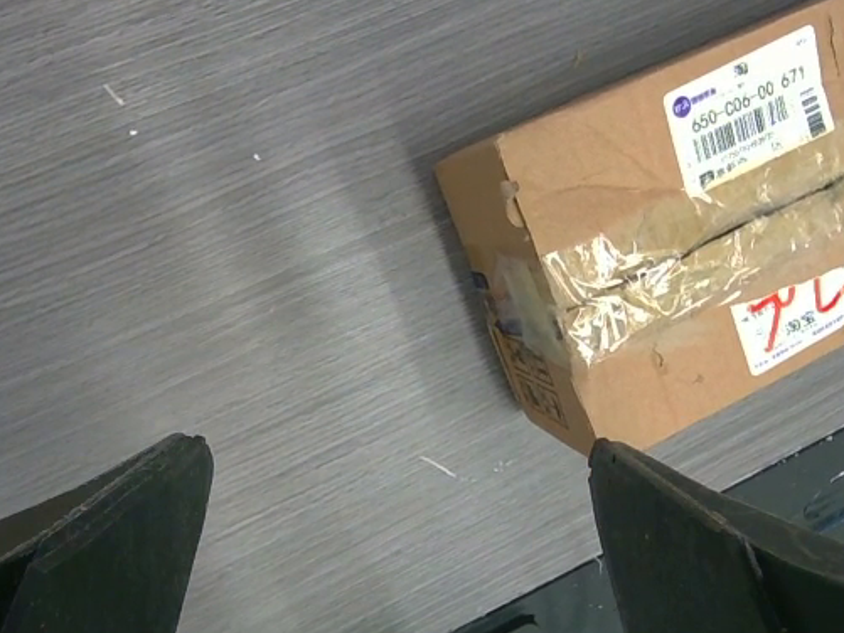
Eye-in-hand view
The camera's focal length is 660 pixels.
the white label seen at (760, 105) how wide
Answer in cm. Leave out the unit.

4.4

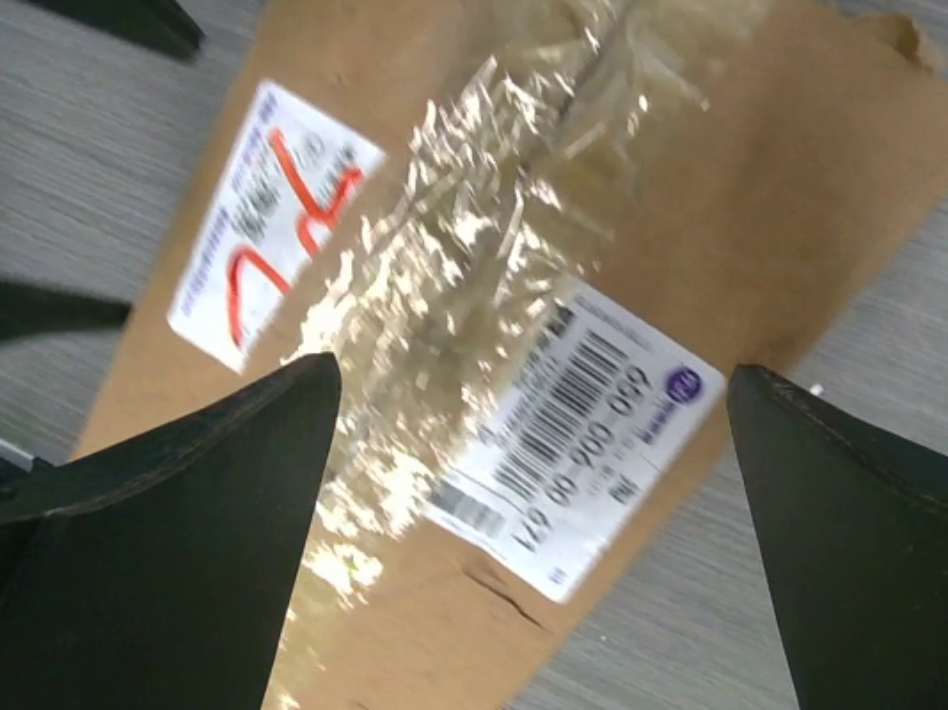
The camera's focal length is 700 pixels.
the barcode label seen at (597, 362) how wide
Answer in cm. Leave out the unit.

1.1

